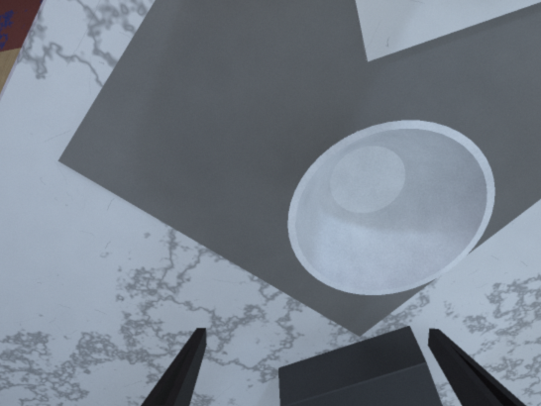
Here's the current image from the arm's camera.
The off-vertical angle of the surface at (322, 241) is 31°.
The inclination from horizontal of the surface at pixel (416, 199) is 56°.
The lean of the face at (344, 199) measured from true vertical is 90°.
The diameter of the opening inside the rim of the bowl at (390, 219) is 0.085 m.
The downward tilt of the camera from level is 59°.
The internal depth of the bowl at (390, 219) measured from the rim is 0.037 m.
